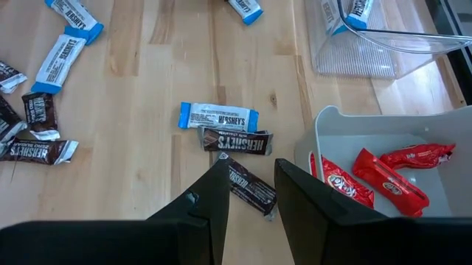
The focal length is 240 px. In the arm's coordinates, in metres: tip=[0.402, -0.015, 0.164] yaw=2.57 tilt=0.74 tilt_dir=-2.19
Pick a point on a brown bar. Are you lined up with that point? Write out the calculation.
Brown bar: pixel (251, 187)
Where the gripper would land if lowered vertically: (237, 204)
Gap right in the picture ≈ 0.014 m
Gap up in the picture ≈ 0.017 m
Picture right, in the arm's axes = (cos(yaw), sin(yaw)) = (cos(2.57), sin(2.57)) = (-0.841, 0.541)
Picture up, in the arm's axes = (-sin(yaw), cos(yaw)) = (-0.541, -0.841)
Move = gap right × picture right + gap up × picture up = 0.014 × (-0.841, 0.541) + 0.017 × (-0.541, -0.841) = (-0.021, -0.007) m
New position = tip + move = (0.402, -0.015) + (-0.021, -0.007) = (0.381, -0.022) m
Distance to move = √((-0.021)² + (-0.007)²) = 0.022 m
Lined up (within 0.02 m)? 0.022 ≥ 0.02, so no
